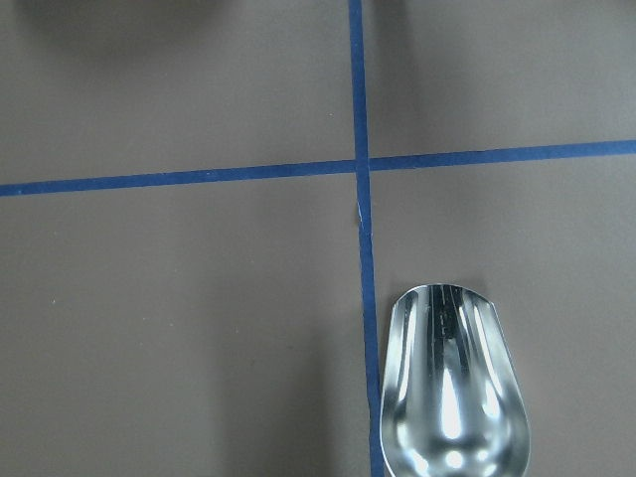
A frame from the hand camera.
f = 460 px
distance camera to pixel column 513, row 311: 34.1 cm
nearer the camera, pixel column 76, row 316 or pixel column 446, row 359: pixel column 446, row 359
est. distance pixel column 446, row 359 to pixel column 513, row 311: 6.4 cm
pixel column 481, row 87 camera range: 34.8 cm
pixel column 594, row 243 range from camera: 33.5 cm
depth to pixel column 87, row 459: 37.2 cm
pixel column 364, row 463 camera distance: 34.8 cm
